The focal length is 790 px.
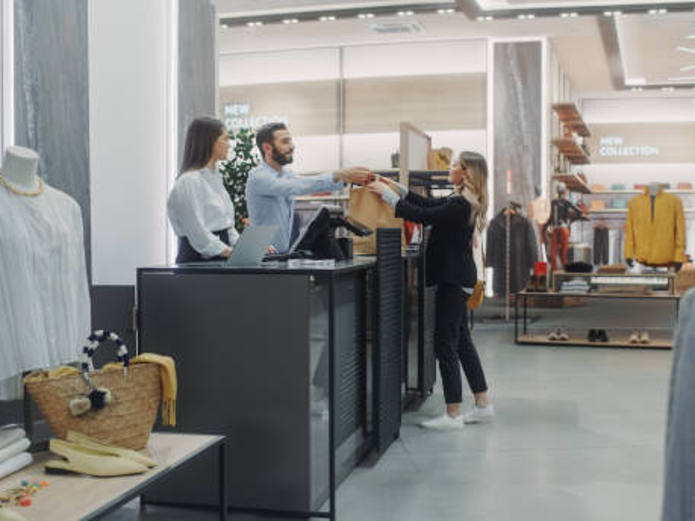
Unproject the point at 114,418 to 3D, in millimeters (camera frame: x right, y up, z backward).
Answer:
(-655, -445, -2229)

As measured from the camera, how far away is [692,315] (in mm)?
1162

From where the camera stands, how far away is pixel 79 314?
268cm

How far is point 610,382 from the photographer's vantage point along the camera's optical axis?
5794 mm

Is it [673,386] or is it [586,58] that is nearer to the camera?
[673,386]

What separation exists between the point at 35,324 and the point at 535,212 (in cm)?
755

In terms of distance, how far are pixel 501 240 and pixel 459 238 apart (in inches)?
200

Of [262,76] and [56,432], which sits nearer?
[56,432]

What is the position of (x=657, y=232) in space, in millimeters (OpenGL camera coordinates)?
(3302, 298, -8276)

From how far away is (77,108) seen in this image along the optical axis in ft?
12.3

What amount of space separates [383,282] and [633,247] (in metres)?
5.59

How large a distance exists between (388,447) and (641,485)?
122 cm

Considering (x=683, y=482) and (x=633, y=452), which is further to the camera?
(x=633, y=452)

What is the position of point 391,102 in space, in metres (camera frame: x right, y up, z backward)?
(0.56, 2.01, -9.96)

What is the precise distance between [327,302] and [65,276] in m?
0.98

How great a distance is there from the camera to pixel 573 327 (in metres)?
8.66

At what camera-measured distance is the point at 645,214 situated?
329 inches

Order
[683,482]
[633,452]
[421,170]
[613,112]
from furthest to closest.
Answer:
[613,112] > [421,170] > [633,452] > [683,482]

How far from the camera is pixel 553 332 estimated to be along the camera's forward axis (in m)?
7.79

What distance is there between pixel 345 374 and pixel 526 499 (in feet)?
2.98

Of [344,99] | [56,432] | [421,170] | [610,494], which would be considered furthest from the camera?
[344,99]

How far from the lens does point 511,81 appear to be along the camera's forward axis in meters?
9.61

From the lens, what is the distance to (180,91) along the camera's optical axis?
4625 mm
